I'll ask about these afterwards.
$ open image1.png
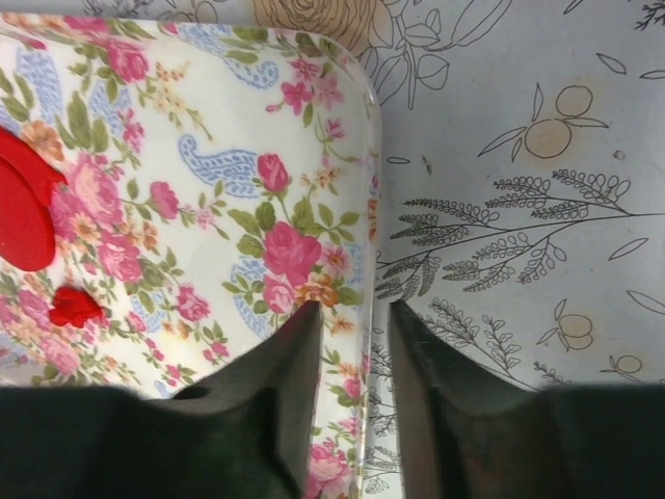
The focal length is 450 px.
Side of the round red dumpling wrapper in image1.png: left.
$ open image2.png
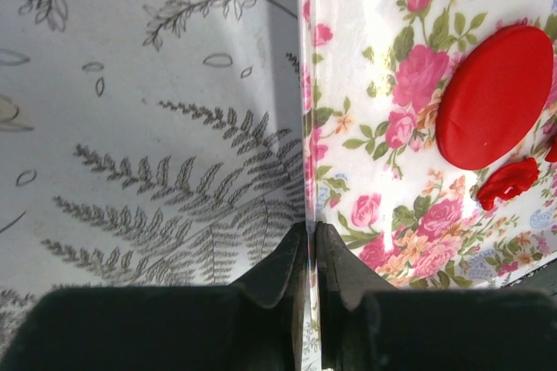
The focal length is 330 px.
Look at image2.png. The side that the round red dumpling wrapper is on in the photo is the right.
